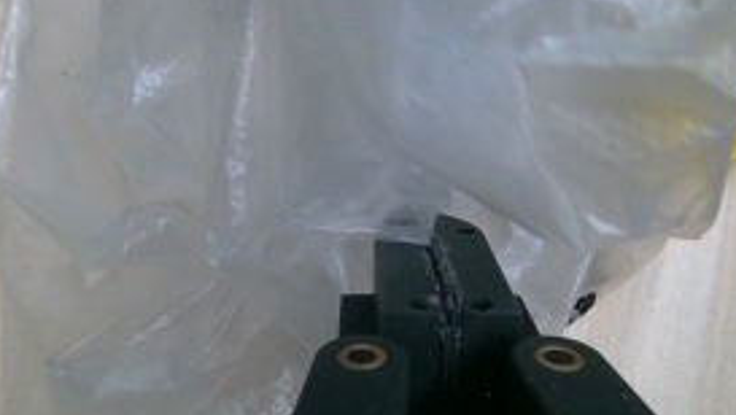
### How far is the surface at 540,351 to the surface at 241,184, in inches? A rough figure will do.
4in

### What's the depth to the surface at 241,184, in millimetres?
155mm

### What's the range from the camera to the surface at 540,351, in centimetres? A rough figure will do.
7cm

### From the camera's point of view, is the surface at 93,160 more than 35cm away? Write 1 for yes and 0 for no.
0

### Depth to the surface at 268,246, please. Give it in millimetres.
147mm

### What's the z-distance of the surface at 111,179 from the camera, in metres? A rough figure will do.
0.16m

